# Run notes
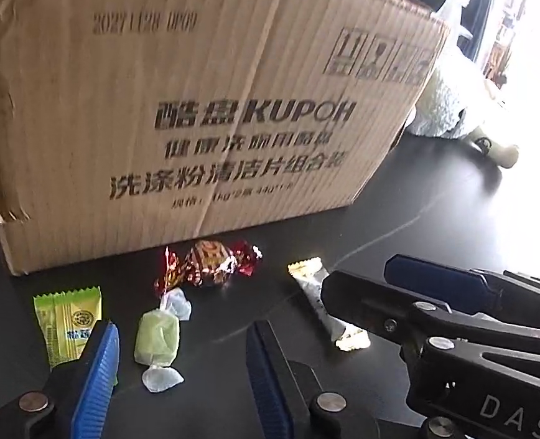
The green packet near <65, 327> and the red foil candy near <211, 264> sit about 3 inches from each other.
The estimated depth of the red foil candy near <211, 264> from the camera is 7 inches.
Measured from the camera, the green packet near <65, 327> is 6 inches away.
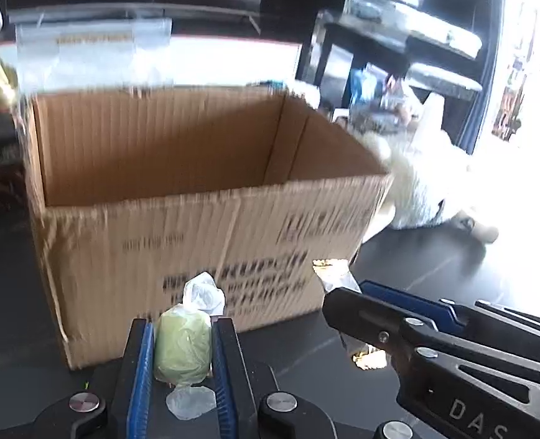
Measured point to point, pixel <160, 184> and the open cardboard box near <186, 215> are 7 inches apart.
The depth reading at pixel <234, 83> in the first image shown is 5 inches.
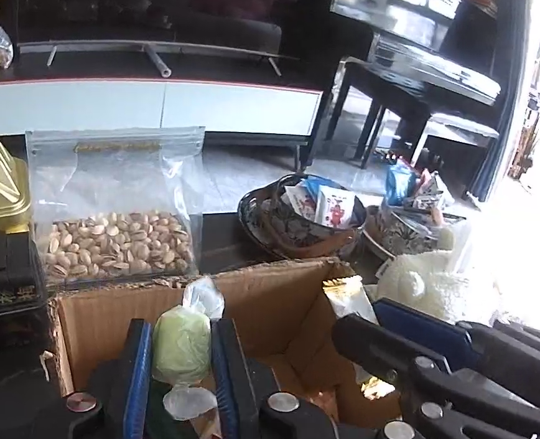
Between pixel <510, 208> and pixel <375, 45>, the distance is 68 inches.
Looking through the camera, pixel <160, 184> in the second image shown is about 14 inches away.
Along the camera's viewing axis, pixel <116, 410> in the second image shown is 3 inches out.
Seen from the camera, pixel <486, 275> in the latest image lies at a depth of 20 inches.
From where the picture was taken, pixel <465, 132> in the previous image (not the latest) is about 82 inches away.
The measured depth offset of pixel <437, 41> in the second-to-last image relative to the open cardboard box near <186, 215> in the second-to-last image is 61 inches.
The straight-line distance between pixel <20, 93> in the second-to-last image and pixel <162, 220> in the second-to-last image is 14 inches.
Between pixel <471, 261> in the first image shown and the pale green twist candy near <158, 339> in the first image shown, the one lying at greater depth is pixel <471, 261> in the first image shown.
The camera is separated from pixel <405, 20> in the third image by 67 inches.
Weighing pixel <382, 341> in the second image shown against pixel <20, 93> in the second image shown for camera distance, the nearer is pixel <382, 341> in the second image shown.
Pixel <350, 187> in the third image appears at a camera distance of 73 inches.
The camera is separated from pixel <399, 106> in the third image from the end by 8 inches.
